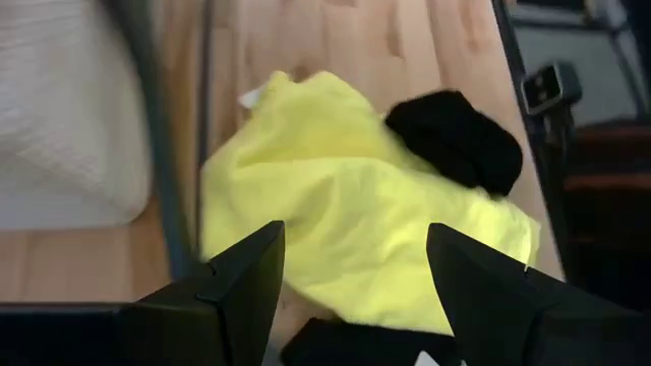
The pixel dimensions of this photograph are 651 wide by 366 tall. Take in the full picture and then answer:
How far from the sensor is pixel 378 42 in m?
0.369

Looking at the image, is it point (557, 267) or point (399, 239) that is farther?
point (557, 267)

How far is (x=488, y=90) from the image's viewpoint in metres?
0.373

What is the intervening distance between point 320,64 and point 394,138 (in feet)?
0.416

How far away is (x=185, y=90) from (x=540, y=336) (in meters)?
0.326

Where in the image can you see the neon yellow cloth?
(346,220)

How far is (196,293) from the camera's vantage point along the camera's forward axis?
6.1 cm

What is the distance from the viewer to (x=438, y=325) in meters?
0.266

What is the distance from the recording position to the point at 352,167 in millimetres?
228

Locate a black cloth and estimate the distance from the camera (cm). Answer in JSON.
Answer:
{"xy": [459, 137], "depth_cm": 27.7}

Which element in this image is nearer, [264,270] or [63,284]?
[264,270]

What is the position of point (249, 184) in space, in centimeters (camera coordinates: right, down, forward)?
(-5.0, -0.1, 21.2)

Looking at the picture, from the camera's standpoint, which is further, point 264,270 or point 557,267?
point 557,267

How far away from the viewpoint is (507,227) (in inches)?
10.46

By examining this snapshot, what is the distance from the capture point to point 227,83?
31.8 centimetres

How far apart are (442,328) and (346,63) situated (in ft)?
0.894

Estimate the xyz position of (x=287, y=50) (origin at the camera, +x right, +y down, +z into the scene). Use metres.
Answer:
(-0.042, -0.141, 0.343)

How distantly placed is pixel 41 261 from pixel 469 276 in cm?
30.6

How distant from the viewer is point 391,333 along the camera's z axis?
0.269m
